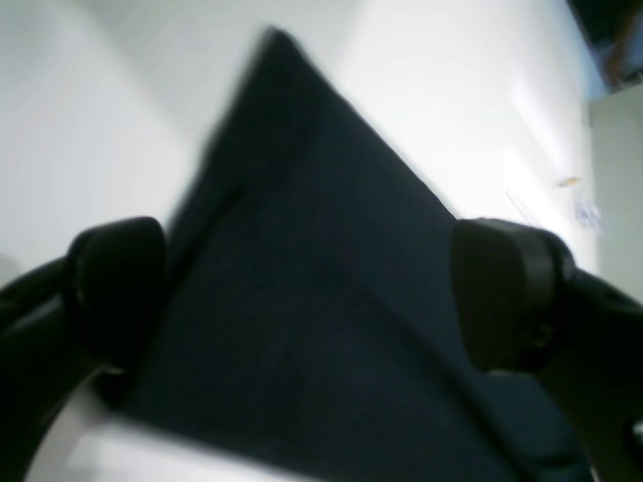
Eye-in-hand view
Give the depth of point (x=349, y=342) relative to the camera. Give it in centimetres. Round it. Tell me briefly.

Point (x=349, y=342) lies at roughly 27 cm from the camera.

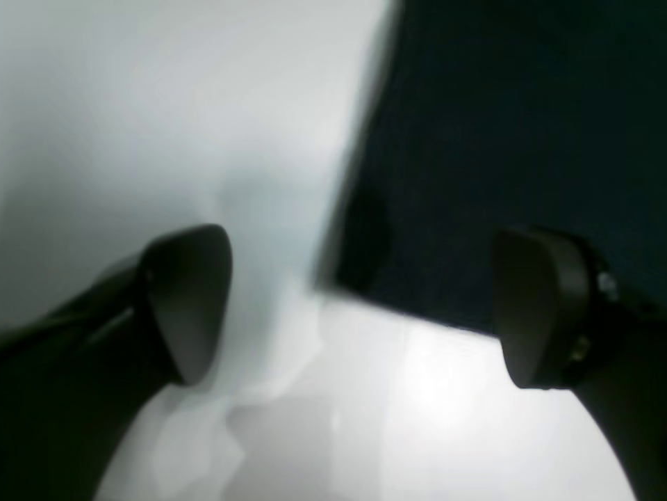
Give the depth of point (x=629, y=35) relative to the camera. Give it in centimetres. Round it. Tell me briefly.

Point (x=629, y=35) lies at roughly 19 cm from the camera.

